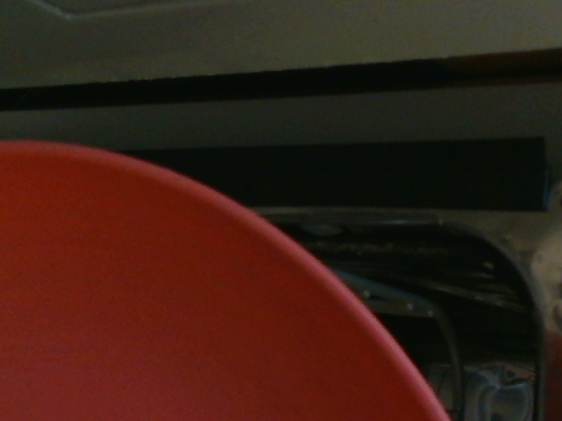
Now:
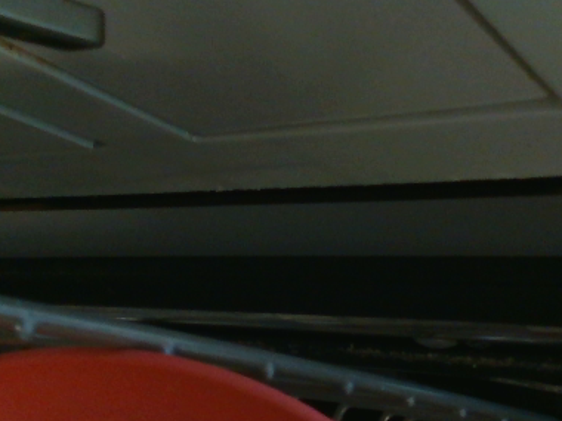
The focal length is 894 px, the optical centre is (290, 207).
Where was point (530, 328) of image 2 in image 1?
[401, 211]
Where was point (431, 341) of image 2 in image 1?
[318, 230]
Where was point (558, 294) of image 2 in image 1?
[426, 177]
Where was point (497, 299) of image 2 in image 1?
[372, 184]
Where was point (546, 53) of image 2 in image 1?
out of view
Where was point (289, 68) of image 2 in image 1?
out of view
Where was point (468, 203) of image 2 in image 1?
[354, 95]
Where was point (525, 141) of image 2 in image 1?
[373, 16]
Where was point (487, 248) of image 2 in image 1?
[370, 139]
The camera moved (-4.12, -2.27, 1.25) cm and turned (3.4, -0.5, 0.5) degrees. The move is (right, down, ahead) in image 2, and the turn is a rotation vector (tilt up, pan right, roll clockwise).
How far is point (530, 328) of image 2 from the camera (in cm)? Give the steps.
Same point in image 1: (401, 211)
Lens distortion: small
Corrected for the turn = (401, 211) rotated by (-3.4, 0.5, -0.5) degrees = (409, 263)
Parallax in x = 409 − 530 = -121 px
Pixels from centre = 409 − 290 = 119 px
Depth = (focal length × move right − pixels from centre × move ahead) ÷ parallax = (894 × (-4.12) − 119 × 1.25) ÷ (-121) = (-3683.28 − 148.75) ÷ (-121) = -3832.03 ÷ (-121) = 31.7 cm
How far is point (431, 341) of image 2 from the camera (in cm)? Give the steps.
Same point in image 1: (318, 230)
Lens distortion: small
Corrected for the turn = (318, 230) rotated by (-3.4, 0.5, -0.5) degrees = (326, 283)
Parallax in x = 326 − 431 = -105 px
Pixels from centre = 326 − 290 = 36 px
Depth = (focal length × move right − pixels from centre × move ahead) ÷ parallax = (894 × (-4.12) − 36 × 1.25) ÷ (-105) = (-3683.28 − 45) ÷ (-105) = -3728.28 ÷ (-105) = 35.5 cm
